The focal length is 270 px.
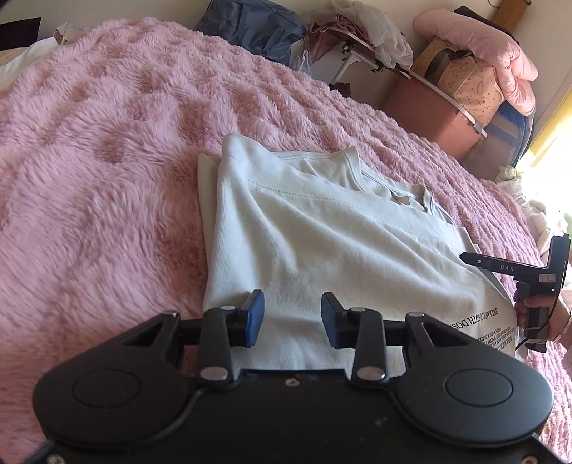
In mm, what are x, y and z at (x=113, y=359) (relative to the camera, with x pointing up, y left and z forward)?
(-35, 50, 55)

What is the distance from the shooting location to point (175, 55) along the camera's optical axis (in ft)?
0.995

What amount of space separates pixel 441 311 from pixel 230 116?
28.1cm

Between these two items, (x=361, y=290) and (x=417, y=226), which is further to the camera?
(x=417, y=226)

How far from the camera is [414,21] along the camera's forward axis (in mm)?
1147

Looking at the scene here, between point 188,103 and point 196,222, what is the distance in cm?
16.5

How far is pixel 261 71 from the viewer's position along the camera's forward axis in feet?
1.678

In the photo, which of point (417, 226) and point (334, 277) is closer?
point (334, 277)

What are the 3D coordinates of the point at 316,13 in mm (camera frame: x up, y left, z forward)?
(1134, -121, 1028)

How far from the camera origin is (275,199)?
19.6 cm

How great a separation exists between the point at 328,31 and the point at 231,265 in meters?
1.496

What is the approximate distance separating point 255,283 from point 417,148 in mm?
769

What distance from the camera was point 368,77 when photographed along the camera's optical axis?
54.64 inches

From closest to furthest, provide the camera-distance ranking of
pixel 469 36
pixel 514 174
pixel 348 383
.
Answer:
pixel 348 383 < pixel 469 36 < pixel 514 174

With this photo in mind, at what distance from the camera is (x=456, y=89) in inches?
40.84

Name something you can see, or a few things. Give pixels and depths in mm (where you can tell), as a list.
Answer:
- folded white shirt [322,236]: 188 mm
- pink quilt [493,46]

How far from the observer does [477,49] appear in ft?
2.806

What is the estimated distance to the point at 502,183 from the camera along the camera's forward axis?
1.136 metres
